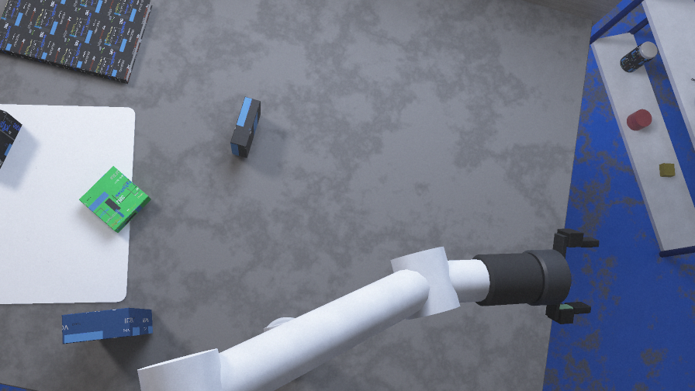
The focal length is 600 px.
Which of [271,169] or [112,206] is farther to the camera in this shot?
[271,169]

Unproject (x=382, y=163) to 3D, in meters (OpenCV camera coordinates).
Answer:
(0.064, -0.059, 1.110)

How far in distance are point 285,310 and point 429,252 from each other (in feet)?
1.450

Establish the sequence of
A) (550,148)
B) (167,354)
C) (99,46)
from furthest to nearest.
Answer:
(550,148), (99,46), (167,354)

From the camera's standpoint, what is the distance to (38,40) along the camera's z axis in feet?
3.431

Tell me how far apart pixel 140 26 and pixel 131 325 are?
544 mm

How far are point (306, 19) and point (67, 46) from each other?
1.406ft

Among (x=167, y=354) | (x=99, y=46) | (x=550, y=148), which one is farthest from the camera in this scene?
(x=550, y=148)

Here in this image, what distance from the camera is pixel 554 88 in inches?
46.88

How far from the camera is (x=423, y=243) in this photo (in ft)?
3.578

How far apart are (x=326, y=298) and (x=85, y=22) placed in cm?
64.8

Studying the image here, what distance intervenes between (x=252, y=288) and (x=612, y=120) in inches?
60.60

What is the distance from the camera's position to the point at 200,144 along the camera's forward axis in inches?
42.11

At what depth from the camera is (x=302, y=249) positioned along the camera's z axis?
105.8cm

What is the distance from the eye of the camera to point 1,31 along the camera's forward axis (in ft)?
3.413

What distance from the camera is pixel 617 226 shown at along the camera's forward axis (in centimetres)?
198.2

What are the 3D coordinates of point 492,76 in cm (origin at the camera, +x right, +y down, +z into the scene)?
(28.5, -23.3, 117.7)

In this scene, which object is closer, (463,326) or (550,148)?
(463,326)

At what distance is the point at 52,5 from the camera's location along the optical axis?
1.062 metres

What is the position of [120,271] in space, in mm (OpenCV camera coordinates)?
(-380, 127, 1006)

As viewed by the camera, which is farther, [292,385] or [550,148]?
[550,148]

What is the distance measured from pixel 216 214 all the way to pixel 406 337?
39.5 cm

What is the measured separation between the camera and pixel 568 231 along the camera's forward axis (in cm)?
73.5
